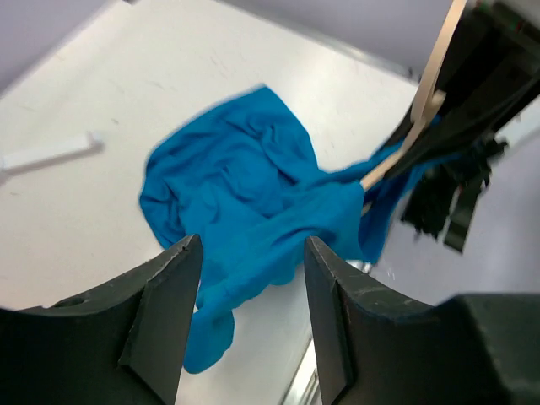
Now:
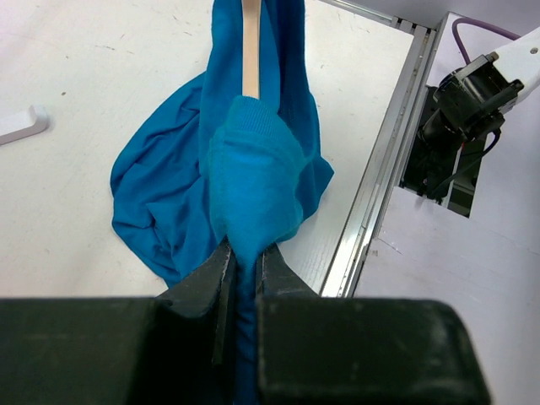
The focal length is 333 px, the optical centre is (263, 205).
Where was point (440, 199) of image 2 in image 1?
[435, 233]
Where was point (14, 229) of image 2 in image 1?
[67, 234]
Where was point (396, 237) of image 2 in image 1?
[394, 268]
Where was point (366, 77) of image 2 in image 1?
[377, 123]
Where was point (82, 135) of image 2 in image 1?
[128, 158]
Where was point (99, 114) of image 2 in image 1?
[143, 141]
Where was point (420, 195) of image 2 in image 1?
[418, 228]
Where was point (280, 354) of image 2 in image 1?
on the gripper
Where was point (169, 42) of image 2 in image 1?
[207, 82]
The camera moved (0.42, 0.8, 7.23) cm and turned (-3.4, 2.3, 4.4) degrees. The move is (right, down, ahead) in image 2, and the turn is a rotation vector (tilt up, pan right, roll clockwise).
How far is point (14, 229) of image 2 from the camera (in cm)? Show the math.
Same point in image 1: (67, 234)
Lens distortion: small
Without the rotation = (67, 234) rotated by (3.4, -2.3, -4.4) degrees = (52, 230)
Parallax in x = 52 - 14 = 38 px
Pixels from centre = 52 - 263 = -211 px
Depth = (focal length * move right - pixels from centre * move ahead) / parallax = (333 * 0.42 - (-211) * 7.23) / 38 = (139.86 - (-1525.53)) / 38 = 1665.39 / 38 = 43.8 cm
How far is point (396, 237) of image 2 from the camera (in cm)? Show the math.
Same point in image 1: (394, 268)
Lens distortion: small
Without the rotation = (394, 268) rotated by (3.4, -2.3, -4.4) degrees = (381, 238)
Parallax in x = 381 - 396 = -15 px
Pixels from centre = 381 - 263 = 118 px
Depth = (focal length * move right - pixels from centre * move ahead) / parallax = (333 * 0.42 - 118 * 7.23) / (-15) = (139.86 - 853.14) / (-15) = -713.28 / (-15) = 47.6 cm
